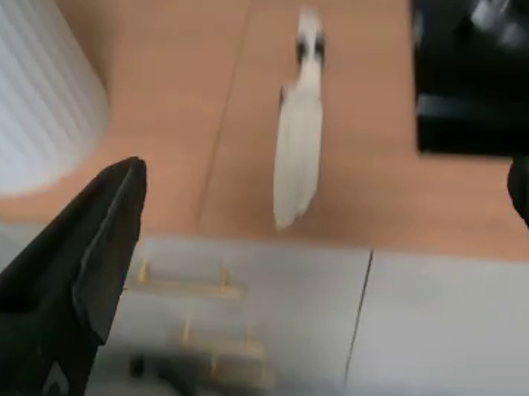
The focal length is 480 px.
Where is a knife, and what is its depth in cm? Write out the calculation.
Position in the image: (302, 104)
Opposite edges: (280, 117), (321, 121)
Apparent span = √((321 − 280)² + (121 − 117)²) = 41 px
Physical span ≈ 3.8 cm
Distance = focal length × physical span ÷ apparent span = 480 × 3.8 ÷ 41 = 44.5 cm
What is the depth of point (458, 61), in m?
0.485
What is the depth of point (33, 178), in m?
0.425
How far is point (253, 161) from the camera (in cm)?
43.9
